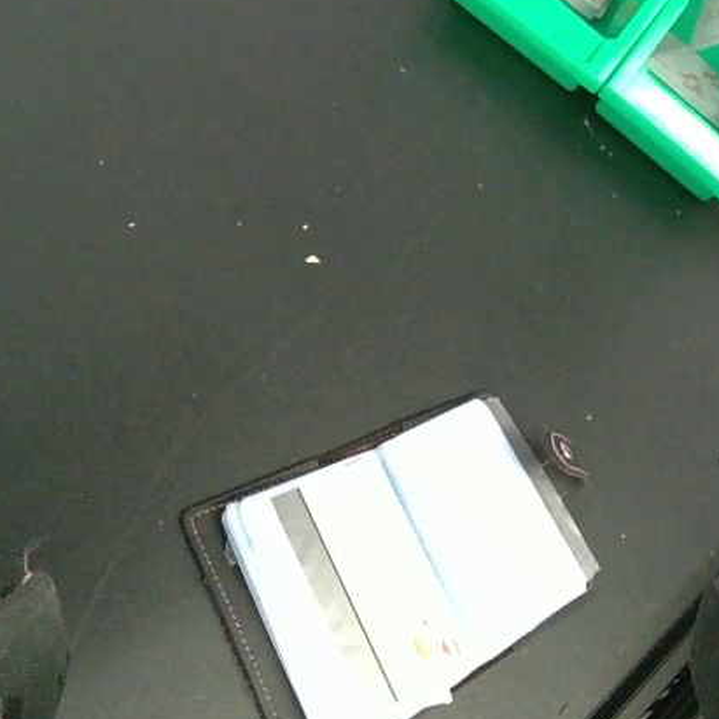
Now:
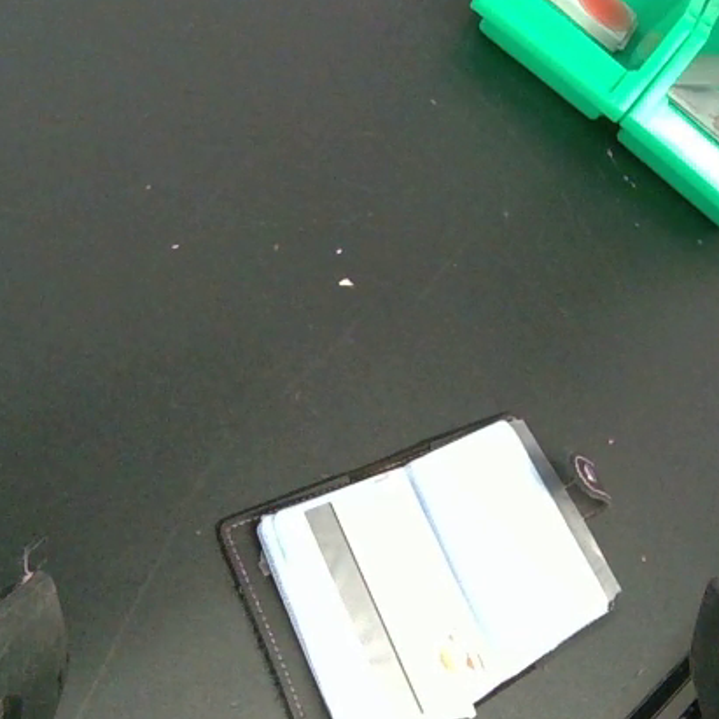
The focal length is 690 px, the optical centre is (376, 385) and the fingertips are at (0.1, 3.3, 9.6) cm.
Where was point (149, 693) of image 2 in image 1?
[112, 690]
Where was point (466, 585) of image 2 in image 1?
[440, 569]
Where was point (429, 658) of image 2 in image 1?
[403, 645]
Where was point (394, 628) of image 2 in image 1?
[366, 615]
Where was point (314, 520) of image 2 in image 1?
[281, 507]
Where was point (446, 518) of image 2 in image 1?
[420, 501]
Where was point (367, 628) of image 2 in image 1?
[338, 616]
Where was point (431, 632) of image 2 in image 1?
[405, 618]
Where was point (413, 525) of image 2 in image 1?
[386, 509]
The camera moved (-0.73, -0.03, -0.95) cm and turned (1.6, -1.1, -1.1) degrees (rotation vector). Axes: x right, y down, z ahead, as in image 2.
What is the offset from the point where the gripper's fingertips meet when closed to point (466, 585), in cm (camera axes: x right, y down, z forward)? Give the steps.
Same point in image 1: (440, 569)
Lens distortion: small
Without the rotation = (440, 569) rotated by (-1.6, 1.1, 1.1) degrees = (450, 592)
Shift in x = 450 - 466 = -16 px
Pixels from centre = 450 - 376 = 74 px
Depth = (focal length * move right - pixels from centre * move ahead) / shift = (690 * (-0.73) - 74 * (-0.95)) / (-16) = (-503.7 - (-70.3)) / (-16) = -433.4 / (-16) = 27.1 cm
Right of the camera = (x - centre x) * depth / focal length = (466 - 376) * 27.1 / 690 = 3.5 cm
Down from the camera = (y - centre y) * depth / focal length = (585 - 385) * 27.1 / 690 = 7.9 cm
Offset = (right, down, depth) - fingertips = (3.5, 7.9, 27.1) - (0.1, 3.3, 9.6) = (3.4, 4.6, 17.5) cm
Between the fingers? no
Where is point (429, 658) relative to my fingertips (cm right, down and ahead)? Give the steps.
Same point in image 1: (403, 645)
Lens distortion: small
Without the rotation = (403, 645) rotated by (-1.6, 1.1, 1.1) degrees = (411, 668)
Shift in x = 411 - 429 = -18 px
Pixels from centre = 411 - 376 = 35 px
Depth = (focal length * move right - pixels from centre * move ahead) / shift = (690 * (-0.73) - 35 * (-0.95)) / (-18) = (-503.7 - (-33.25)) / (-18) = -470.45 / (-18) = 26.1 cm
Right of the camera = (x - centre x) * depth / focal length = (429 - 376) * 26.1 / 690 = 2.0 cm
Down from the camera = (y - centre y) * depth / focal length = (658 - 385) * 26.1 / 690 = 10.3 cm
Offset = (right, down, depth) - fingertips = (2.0, 10.3, 26.1) - (0.1, 3.3, 9.6) = (1.9, 7.0, 16.5) cm
Between the fingers? no
